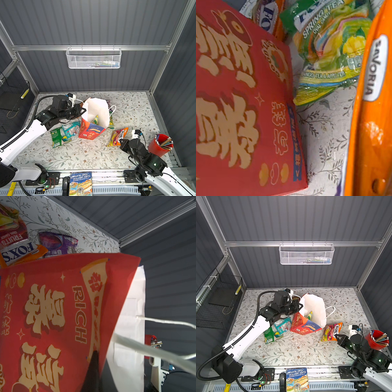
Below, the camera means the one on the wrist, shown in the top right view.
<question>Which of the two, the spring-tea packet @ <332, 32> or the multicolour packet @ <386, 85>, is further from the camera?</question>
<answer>Farther: the spring-tea packet</answer>
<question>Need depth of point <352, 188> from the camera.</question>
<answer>Around 3.1 in.</answer>
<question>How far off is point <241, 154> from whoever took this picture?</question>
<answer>Roughly 9.6 in from the viewpoint.</answer>
